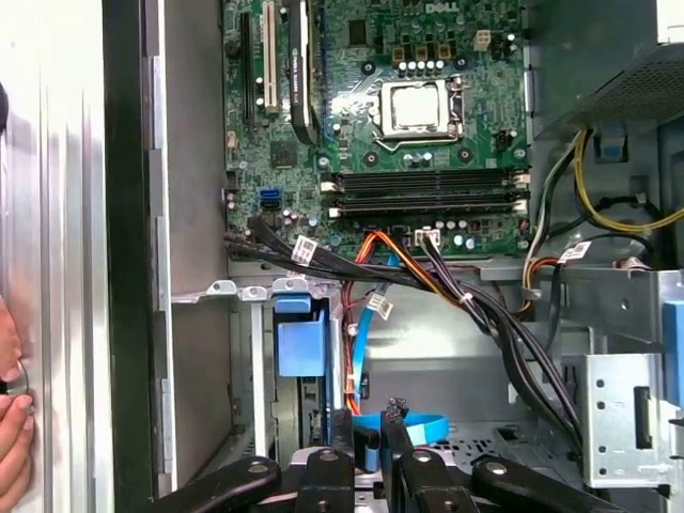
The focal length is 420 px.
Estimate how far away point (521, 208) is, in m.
0.316
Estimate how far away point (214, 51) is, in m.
0.333
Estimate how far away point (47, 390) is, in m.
0.379
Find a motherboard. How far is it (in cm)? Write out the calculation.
Pixel: (376, 111)
Endpoints: (226, 128), (525, 128)
Apparent size = 525 - 226 = 299 px
Physical size ≈ 24.3 cm
Depth = focal length * physical size / apparent size = 420 * 24.3 / 299 = 34.1 cm
